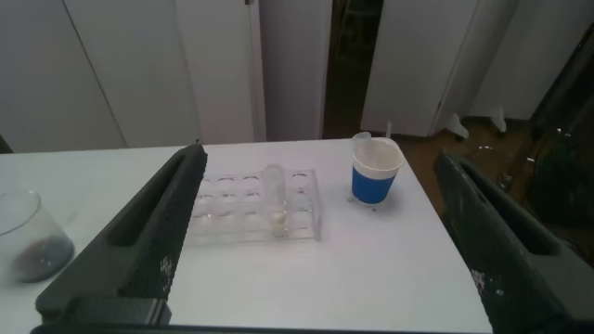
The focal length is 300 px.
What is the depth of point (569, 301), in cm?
6.4
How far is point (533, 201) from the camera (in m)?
1.403
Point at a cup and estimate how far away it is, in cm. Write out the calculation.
Position in the image: (378, 157)
Opposite edges: (375, 203), (380, 137)
Apparent size = √((380 − 375)² + (203 − 137)²) = 66 px
Physical size ≈ 10.7 cm
Distance from the camera = focal length × physical size ÷ apparent size = 300 × 10.7 ÷ 66 = 48.6 cm
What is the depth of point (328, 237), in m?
0.460
